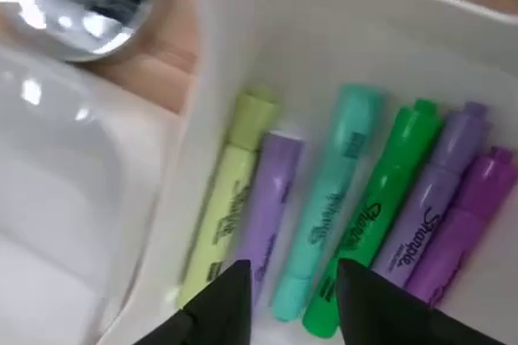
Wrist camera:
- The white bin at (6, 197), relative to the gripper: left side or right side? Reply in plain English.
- To bring the tool in line with the white bin at (6, 197), nudge it left.
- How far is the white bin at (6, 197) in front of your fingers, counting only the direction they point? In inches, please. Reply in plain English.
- The forward offset of the white bin at (6, 197) from the gripper's fingertips along the approach axis is 5.2 inches.
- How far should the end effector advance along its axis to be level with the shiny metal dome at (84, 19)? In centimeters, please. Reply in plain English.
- The approach-axis offset between the TCP and the shiny metal dome at (84, 19) is 10.8 centimeters.
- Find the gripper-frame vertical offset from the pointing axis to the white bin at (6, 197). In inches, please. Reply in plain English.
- The up/down offset of the white bin at (6, 197) from the tool axis, in the tool frame, is 0.9 inches down.
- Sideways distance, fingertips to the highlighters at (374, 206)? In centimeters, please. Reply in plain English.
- Measured left/right from the fingertips, the highlighters at (374, 206) sits 3.9 centimeters to the right.
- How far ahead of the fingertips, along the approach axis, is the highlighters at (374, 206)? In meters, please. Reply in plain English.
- Only counting the approach direction, the highlighters at (374, 206) is forward of the fingertip plane by 0.062 meters.
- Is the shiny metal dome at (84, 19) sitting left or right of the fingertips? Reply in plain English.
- The shiny metal dome at (84, 19) lies to the gripper's left.
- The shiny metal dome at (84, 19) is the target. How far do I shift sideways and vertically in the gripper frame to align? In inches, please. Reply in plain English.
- To center the shiny metal dome at (84, 19) on the tool axis, the gripper moves 3.8 inches to the left and 3.0 inches up.
